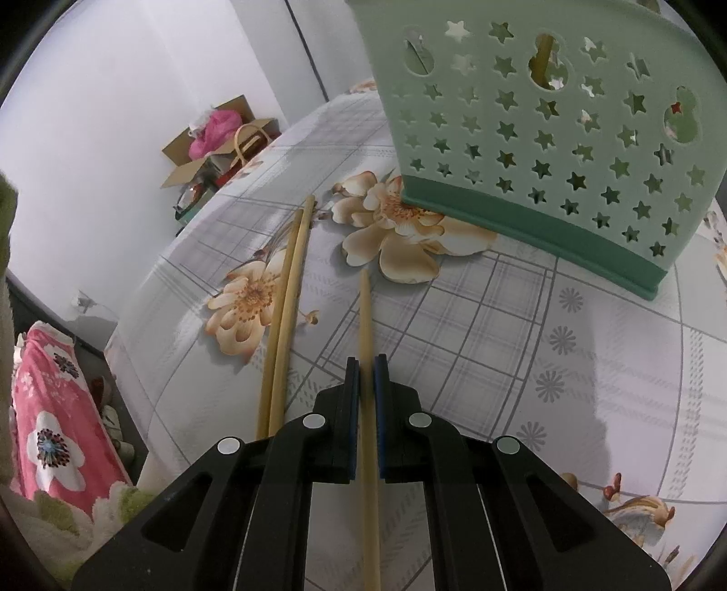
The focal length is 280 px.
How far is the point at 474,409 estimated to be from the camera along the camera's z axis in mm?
109

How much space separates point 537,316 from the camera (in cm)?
12.2

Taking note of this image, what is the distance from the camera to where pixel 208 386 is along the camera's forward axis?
14.9 cm

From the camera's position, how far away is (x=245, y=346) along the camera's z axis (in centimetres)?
15.8

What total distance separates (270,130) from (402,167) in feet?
3.625

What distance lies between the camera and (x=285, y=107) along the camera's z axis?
92.4cm

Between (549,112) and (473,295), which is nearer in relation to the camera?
(549,112)

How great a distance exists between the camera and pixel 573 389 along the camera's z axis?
9.8 centimetres

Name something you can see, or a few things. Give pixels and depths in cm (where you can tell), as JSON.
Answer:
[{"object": "wooden chopstick", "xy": [365, 314], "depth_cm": 14.5}, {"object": "flowered tablecloth", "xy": [500, 341], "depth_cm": 12.1}, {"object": "pink flowered cloth", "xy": [55, 432]}, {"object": "green star-holed utensil holder", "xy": [545, 137], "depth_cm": 9.0}]

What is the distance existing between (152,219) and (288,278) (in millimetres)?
1434

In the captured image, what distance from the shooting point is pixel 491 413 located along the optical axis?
4.16 inches

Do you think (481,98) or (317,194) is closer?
(481,98)

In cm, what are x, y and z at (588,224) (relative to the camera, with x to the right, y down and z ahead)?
(11.1, -3.8, 10.8)

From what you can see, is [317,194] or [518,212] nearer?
[518,212]

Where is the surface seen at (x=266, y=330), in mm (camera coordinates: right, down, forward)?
(-64, 19, 160)

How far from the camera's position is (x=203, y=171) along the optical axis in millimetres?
910

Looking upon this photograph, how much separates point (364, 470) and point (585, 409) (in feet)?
0.339

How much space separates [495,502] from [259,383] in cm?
13.1
